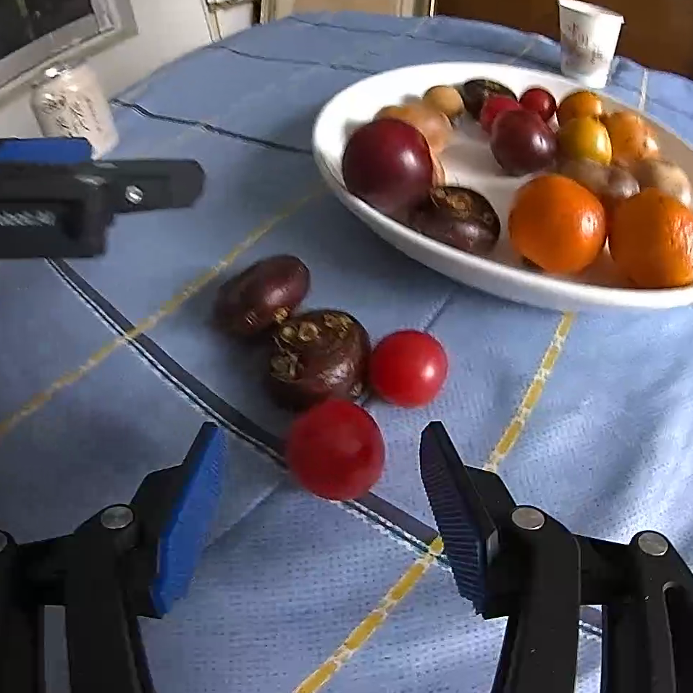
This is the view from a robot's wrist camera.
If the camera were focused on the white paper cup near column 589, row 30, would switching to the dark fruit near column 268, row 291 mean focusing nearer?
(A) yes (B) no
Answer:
(A) yes
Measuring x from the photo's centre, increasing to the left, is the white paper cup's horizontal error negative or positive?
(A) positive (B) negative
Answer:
(B) negative
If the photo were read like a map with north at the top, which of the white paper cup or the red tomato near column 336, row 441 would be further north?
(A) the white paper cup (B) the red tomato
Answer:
(A) the white paper cup
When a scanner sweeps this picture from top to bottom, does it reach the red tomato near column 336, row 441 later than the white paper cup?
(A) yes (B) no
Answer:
(A) yes
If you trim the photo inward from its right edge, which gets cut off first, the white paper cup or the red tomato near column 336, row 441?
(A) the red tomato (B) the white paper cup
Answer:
(B) the white paper cup
